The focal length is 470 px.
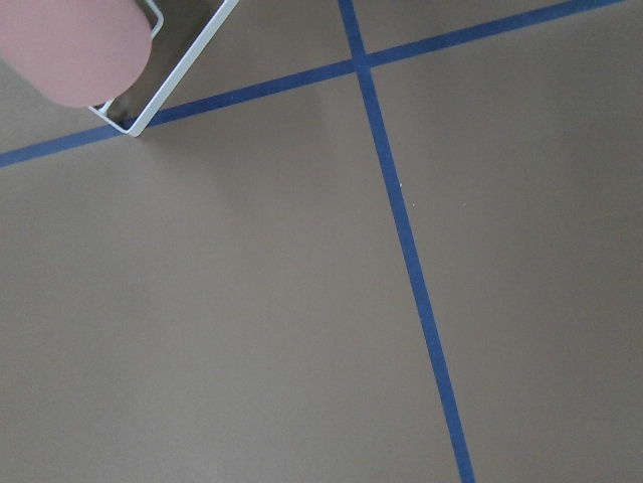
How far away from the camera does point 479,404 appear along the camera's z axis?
1.103 ft

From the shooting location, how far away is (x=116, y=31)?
0.834 feet

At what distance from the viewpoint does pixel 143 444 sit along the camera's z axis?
0.348m

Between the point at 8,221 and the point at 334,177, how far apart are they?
0.245 m

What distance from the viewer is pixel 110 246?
1.130 feet

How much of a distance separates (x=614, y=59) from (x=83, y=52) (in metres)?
0.340

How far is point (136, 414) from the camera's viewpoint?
348mm

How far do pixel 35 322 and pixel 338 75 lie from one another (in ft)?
0.945

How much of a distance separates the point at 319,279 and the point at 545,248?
16.1 cm

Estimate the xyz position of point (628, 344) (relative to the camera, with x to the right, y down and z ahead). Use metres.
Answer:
(0.217, 0.071, 0.330)

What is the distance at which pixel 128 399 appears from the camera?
34.8 cm

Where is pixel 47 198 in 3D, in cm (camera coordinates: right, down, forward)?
(-20.3, -3.4, 34.5)

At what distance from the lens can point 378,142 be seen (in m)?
0.333

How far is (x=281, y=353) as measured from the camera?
1.120 feet

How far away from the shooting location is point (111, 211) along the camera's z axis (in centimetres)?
34.3

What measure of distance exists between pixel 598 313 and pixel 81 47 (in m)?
0.366

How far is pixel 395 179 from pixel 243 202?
110 mm

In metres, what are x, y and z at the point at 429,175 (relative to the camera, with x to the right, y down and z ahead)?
(0.076, -0.049, 0.333)
